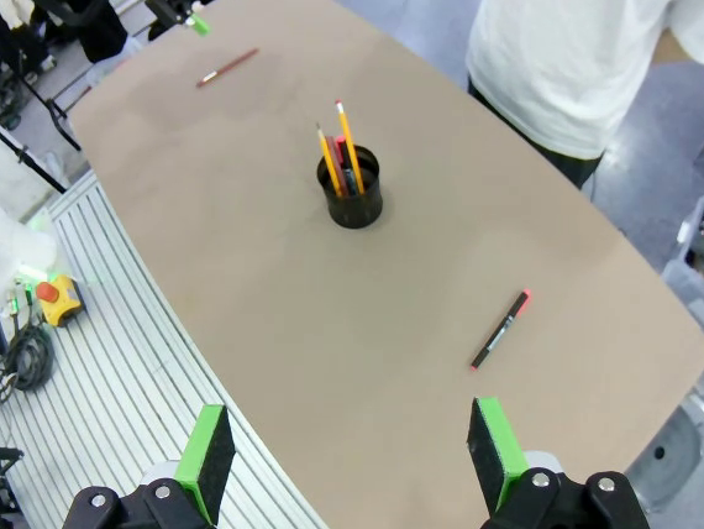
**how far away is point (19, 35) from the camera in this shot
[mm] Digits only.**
1997

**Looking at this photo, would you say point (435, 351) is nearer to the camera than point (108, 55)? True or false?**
True.

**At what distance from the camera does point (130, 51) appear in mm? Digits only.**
1802

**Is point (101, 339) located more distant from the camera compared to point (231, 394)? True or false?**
True.

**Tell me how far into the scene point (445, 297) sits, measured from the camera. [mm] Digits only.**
609

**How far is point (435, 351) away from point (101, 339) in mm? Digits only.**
644

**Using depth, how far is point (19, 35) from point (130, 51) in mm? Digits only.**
1144

